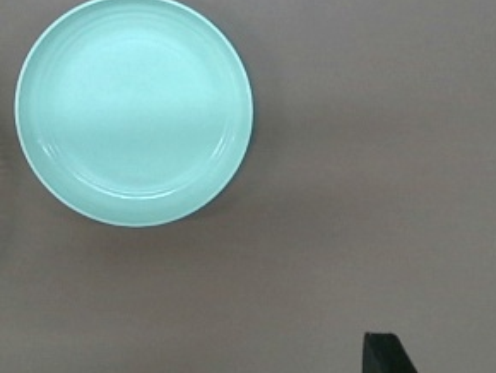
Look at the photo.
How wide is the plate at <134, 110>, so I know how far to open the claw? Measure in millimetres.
199 millimetres

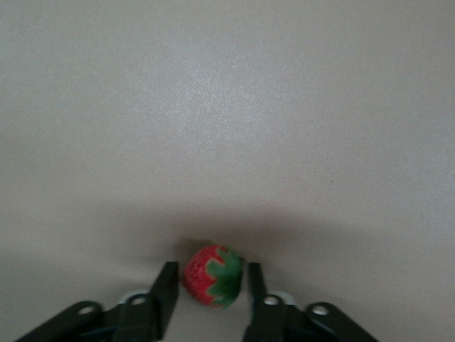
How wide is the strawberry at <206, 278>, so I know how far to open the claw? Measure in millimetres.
30 millimetres

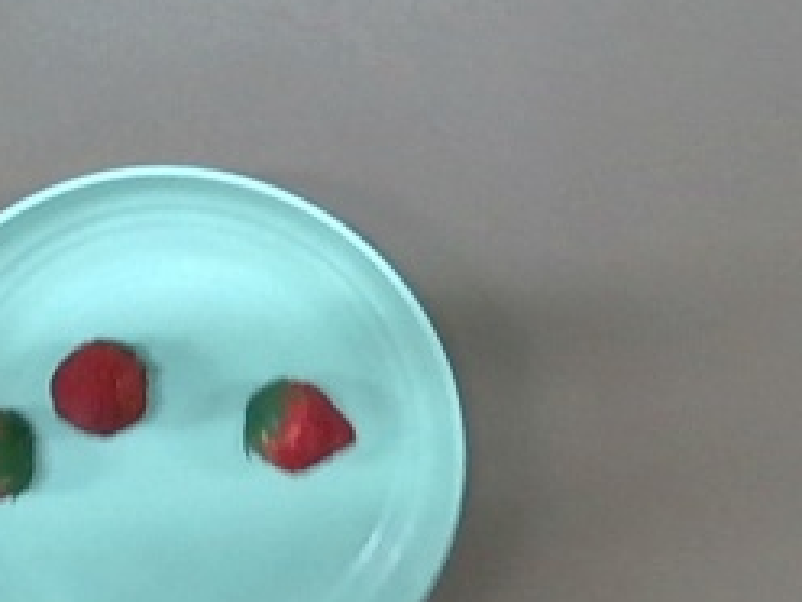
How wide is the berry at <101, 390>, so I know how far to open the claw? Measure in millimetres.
31 millimetres

